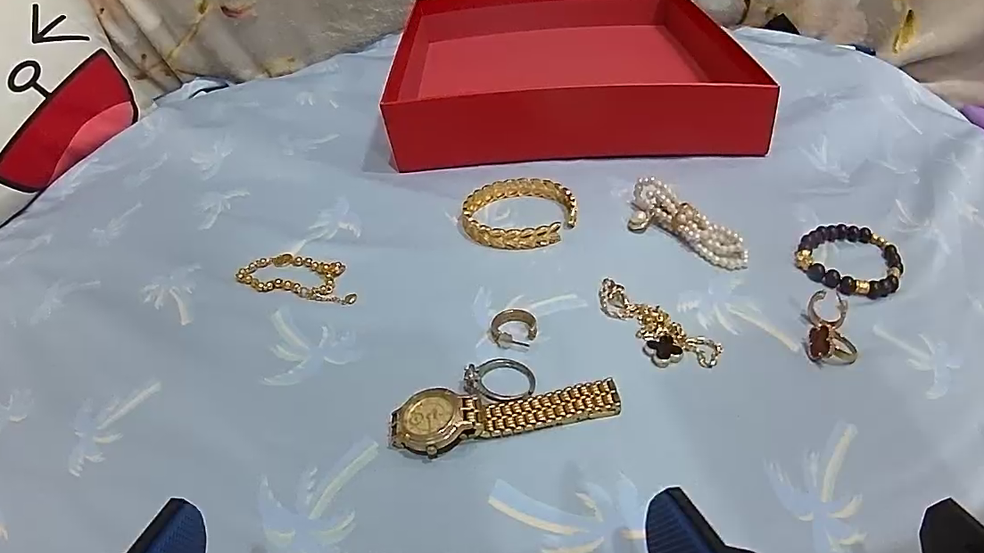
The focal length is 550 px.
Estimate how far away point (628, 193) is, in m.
0.27
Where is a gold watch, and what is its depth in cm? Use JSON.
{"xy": [433, 420], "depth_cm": 17.0}
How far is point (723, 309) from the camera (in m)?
0.20
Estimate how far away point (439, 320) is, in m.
0.22
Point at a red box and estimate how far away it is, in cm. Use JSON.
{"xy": [587, 66], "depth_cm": 39.0}
